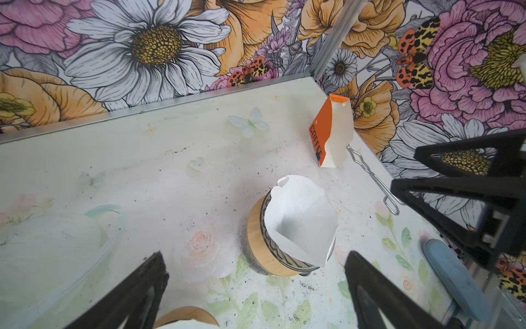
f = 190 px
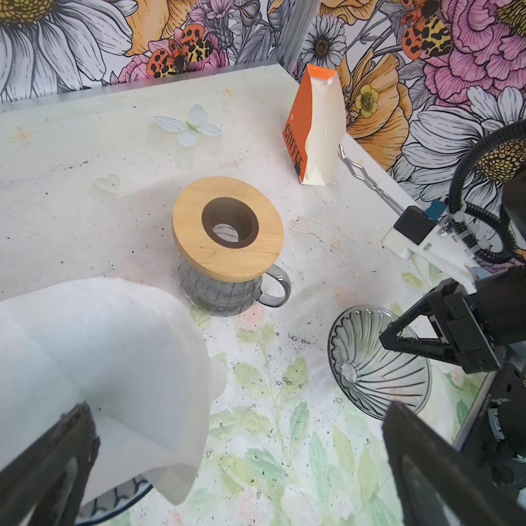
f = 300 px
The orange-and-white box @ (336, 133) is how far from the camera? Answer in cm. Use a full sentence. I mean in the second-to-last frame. The distance from the camera to the orange-and-white box @ (336, 133) is 45.8 centimeters.
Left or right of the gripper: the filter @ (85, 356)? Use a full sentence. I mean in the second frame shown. Horizontally, the filter @ (85, 356) is offset from the gripper to the left.
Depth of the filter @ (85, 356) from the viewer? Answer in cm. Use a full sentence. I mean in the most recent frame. The scene depth at the filter @ (85, 356) is 17.5 centimeters.
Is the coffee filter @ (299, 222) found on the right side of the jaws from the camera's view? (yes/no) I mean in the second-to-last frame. yes
